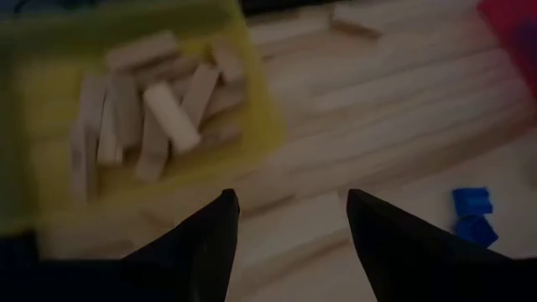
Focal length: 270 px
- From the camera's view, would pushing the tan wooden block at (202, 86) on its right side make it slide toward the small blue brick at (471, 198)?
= no
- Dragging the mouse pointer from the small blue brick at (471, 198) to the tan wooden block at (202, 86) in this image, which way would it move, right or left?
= left
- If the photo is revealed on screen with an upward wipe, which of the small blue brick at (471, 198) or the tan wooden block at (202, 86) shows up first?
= the small blue brick
